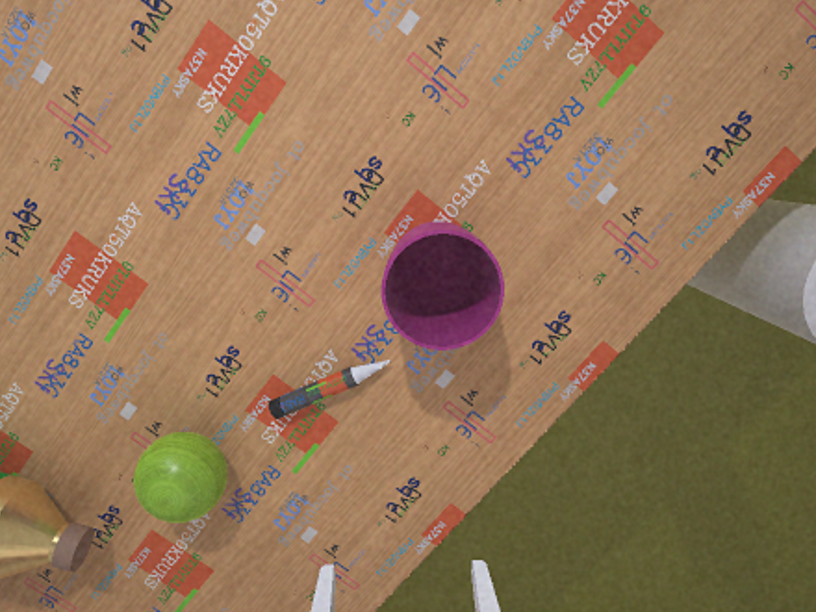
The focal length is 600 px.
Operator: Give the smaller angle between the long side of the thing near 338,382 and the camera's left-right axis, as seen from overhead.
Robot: 24 deg.
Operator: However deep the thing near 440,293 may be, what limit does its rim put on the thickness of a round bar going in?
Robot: 62 mm.
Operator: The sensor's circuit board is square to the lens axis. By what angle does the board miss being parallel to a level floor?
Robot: 14 deg.
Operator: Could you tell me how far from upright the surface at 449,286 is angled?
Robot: 90 deg.
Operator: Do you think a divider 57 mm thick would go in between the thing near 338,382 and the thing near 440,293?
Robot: No.
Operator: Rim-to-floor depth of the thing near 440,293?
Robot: 68 mm.
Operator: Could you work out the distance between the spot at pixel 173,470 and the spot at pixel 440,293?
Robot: 202 mm.
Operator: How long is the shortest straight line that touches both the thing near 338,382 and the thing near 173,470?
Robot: 42 mm.
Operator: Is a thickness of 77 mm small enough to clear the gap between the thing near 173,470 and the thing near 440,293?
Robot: Yes.
